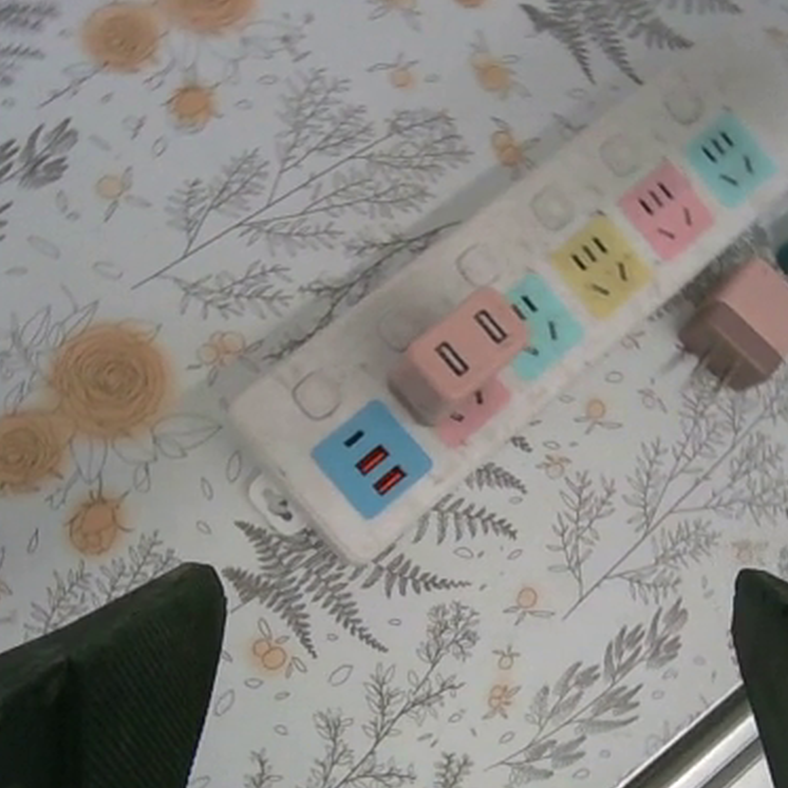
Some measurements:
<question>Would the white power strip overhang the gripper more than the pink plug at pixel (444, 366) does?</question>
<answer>yes</answer>
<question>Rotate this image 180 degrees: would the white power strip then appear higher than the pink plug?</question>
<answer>no</answer>
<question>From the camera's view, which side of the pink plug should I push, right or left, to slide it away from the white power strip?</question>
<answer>right</answer>
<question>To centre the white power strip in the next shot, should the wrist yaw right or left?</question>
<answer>right</answer>
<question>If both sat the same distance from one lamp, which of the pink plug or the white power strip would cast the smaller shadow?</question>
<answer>the pink plug</answer>
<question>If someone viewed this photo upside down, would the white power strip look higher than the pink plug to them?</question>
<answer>no</answer>
